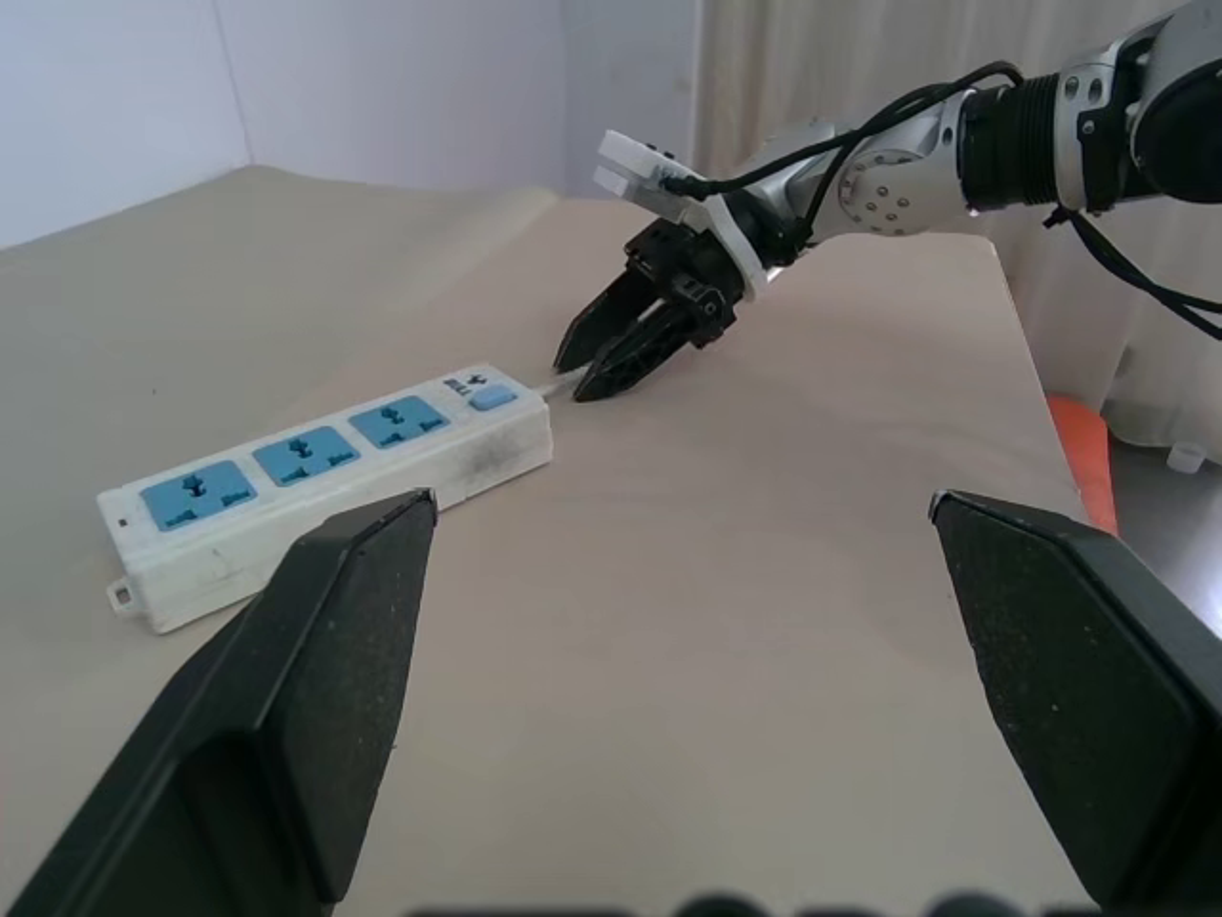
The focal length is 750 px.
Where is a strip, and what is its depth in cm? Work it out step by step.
Location: (316, 480)
Endpoints: (122, 566), (548, 419)
Size in pixels = sqrt((548 - 122)**2 + (566 - 419)**2) = 451 px
True size ~ 17.3 cm
Depth = focal length * true size / size in pixels = 750 * 17.3 / 451 = 28.8 cm
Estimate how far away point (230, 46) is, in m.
0.794
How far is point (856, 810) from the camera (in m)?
0.210
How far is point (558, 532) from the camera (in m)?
0.315
